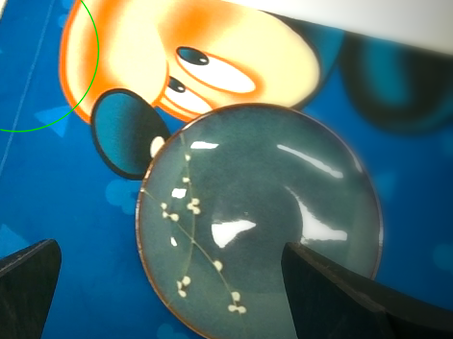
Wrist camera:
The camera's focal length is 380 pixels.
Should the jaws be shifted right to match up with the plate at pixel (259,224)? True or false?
True
